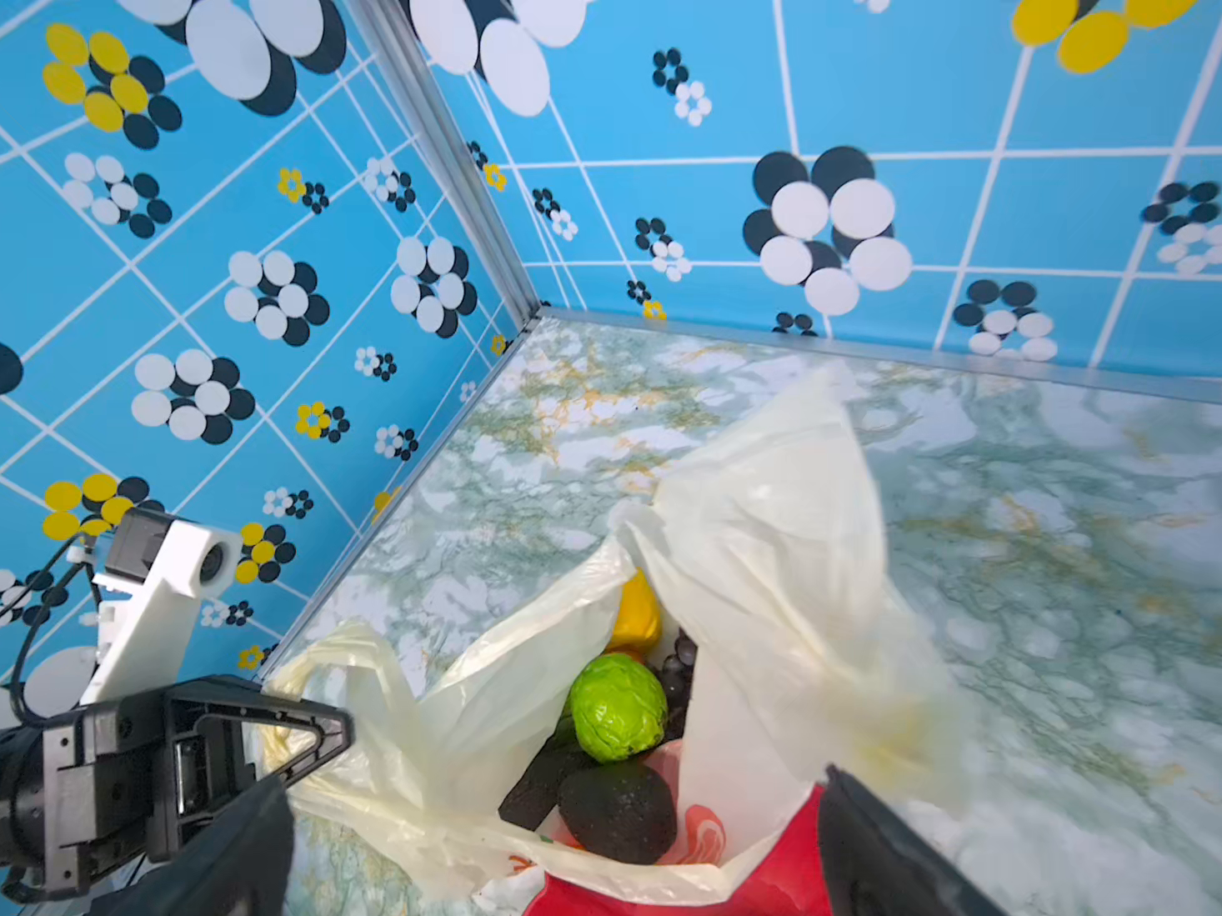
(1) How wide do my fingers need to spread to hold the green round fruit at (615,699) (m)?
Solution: 0.067 m, roughly.
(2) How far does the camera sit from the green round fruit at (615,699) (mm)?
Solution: 393 mm or so.
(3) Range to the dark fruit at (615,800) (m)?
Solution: 0.357 m or so.
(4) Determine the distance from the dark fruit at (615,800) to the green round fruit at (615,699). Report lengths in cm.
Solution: I get 6.0 cm.
